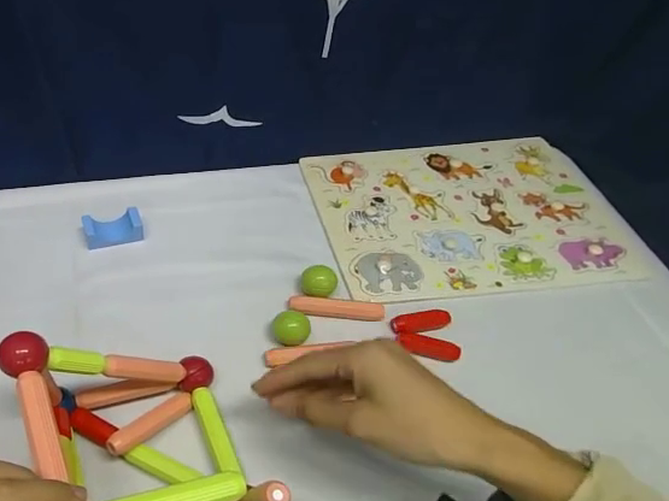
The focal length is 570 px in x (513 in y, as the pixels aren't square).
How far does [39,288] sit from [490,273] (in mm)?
449

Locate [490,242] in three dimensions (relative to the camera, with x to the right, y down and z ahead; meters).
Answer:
(0.151, -0.010, 0.672)

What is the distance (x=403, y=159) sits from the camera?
734 millimetres

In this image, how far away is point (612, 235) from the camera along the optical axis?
27.83 inches

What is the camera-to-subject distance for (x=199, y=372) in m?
0.479

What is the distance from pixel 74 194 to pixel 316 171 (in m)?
0.284

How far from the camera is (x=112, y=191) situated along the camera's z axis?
0.618 meters

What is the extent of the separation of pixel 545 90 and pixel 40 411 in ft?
2.020

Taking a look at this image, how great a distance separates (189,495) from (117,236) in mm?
329

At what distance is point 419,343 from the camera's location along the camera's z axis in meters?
0.566

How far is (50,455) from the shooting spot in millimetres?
302

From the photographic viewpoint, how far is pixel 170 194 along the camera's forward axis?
0.636 meters

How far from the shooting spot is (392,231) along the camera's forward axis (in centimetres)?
65.7

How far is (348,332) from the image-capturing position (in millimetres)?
561

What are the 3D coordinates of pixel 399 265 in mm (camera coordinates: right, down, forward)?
(60, 17, 625)

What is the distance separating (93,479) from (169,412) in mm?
82

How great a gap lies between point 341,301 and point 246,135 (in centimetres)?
23.0

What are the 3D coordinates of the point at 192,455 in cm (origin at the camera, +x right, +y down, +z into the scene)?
(-11.1, 18.4, 45.6)

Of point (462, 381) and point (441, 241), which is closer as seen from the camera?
point (462, 381)
